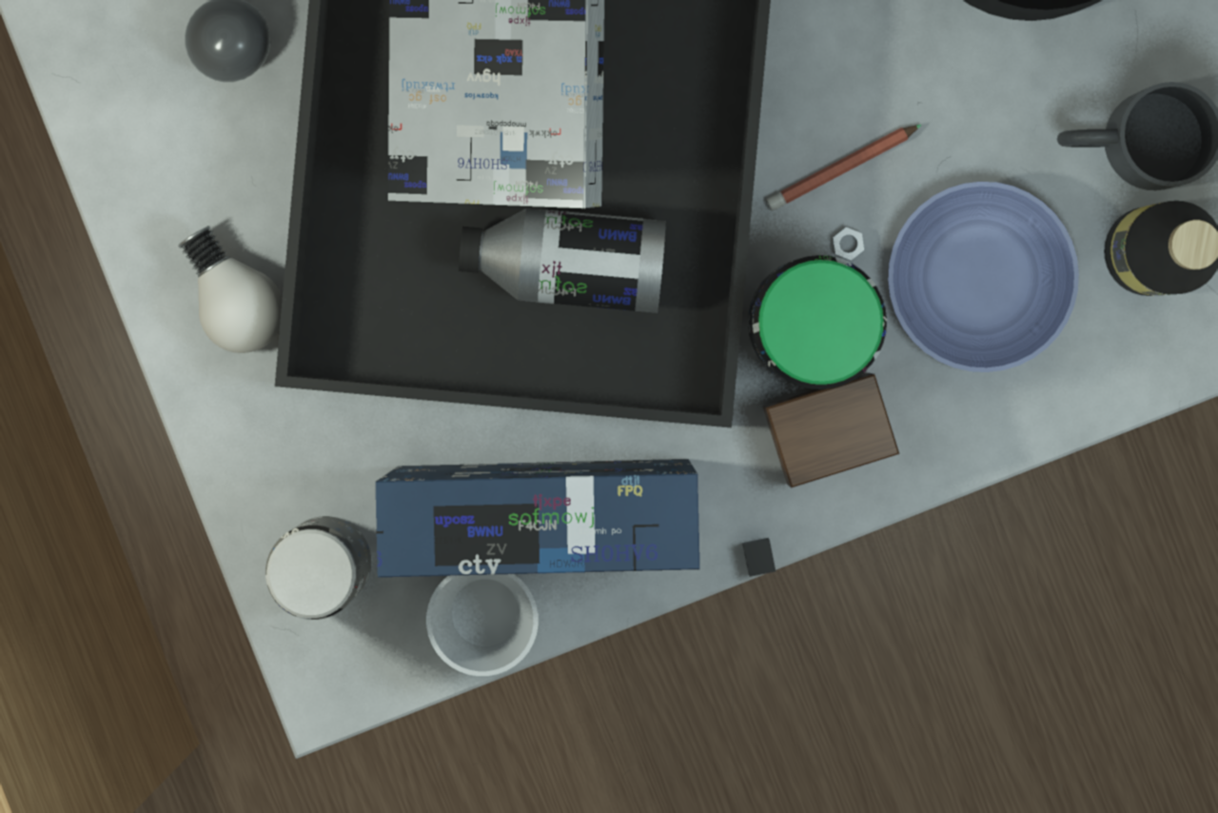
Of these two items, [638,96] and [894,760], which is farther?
[894,760]

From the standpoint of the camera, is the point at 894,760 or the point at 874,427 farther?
the point at 894,760

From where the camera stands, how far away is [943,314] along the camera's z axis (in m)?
2.846

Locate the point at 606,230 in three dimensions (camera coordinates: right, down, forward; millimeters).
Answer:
(-2, -115, 2793)

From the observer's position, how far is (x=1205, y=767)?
3.621 meters

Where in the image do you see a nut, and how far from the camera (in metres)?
(858, 241), 2.840 metres

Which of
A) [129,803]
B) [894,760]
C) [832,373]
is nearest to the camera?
[832,373]

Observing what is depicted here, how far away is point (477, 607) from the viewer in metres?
2.850

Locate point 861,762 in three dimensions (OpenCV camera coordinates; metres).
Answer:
(0.215, 0.303, 3.621)

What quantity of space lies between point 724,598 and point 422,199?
3.051ft

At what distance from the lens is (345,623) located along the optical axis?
2854 millimetres

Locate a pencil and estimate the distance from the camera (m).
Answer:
[840,167], 2.840 m

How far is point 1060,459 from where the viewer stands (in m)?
3.616

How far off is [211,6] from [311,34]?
7.7 cm

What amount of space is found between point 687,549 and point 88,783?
60.1 centimetres

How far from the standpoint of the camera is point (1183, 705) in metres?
3.620

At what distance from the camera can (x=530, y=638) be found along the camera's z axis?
2.779 metres

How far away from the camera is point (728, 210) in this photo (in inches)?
112.06

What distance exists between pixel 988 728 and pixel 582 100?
107.8 cm
